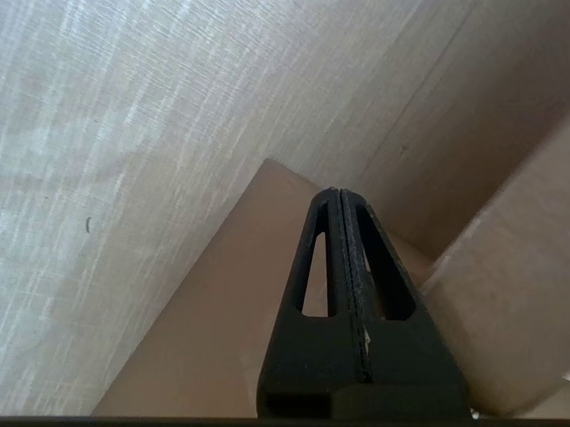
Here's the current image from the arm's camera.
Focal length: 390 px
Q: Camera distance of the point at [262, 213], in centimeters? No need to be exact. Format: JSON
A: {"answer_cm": 23}
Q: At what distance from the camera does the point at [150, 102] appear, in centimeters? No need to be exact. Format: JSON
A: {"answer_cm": 20}
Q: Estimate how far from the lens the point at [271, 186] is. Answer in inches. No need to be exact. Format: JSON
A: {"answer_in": 9}
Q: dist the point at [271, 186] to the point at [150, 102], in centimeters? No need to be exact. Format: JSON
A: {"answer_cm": 8}
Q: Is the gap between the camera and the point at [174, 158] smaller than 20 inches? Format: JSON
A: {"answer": true}
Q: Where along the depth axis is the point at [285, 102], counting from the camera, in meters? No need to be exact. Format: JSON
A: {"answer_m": 0.22}
